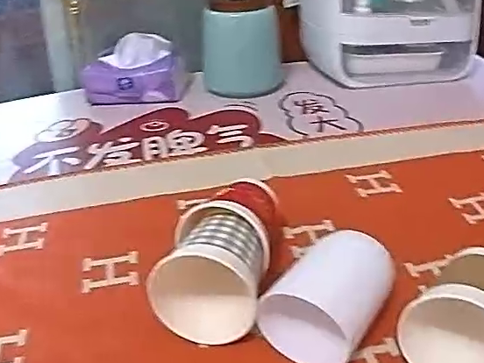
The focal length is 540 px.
Going by the picture, should the white cup at [329, 298] be shifted left or right to make it more off-centre?
[A] right
[B] left
A
If the photo were flipped upside down, which of the red cup at [252, 203] or the striped cup at [210, 281] would end up nearer the bottom edge?
[A] the striped cup
[B] the red cup
B
If this photo were rotated 90 degrees counterclockwise, would the white cup at [329, 298] be above or below the brown cup at [460, 320]?
[A] above
[B] below
B
If the frame were rotated by one half-turn, where would the brown cup at [460, 320] sit relative to the striped cup at [210, 281], left or right?
[A] right
[B] left
B
Suppose the photo is turned upside down. Does the red cup at [252, 203] end up nearer the top than the brown cup at [460, 320]?
[A] no
[B] yes
A
